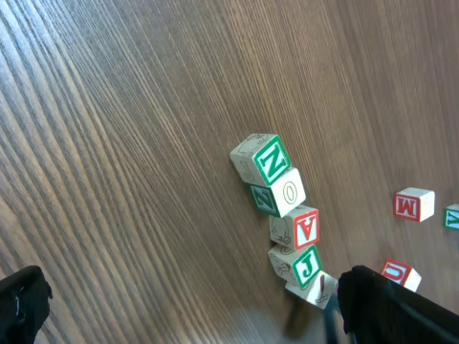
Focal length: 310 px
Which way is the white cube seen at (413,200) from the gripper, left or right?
I'd say right.
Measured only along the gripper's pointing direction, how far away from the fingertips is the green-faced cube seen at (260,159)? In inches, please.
5.3 inches from the fingertips.
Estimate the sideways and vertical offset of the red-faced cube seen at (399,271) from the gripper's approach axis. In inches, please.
Shift 9.3 inches right and 7.6 inches down.
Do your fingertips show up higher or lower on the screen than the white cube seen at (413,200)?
In the shot, the fingertips appear lower than the white cube seen at (413,200).
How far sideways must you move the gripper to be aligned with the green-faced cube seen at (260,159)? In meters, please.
It's 0.045 meters right.
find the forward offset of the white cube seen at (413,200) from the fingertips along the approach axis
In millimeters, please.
Roughly 232 millimeters ahead of the tips.
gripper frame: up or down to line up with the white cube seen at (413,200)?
You'd move down.
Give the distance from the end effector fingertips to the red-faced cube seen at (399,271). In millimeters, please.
368 millimeters.
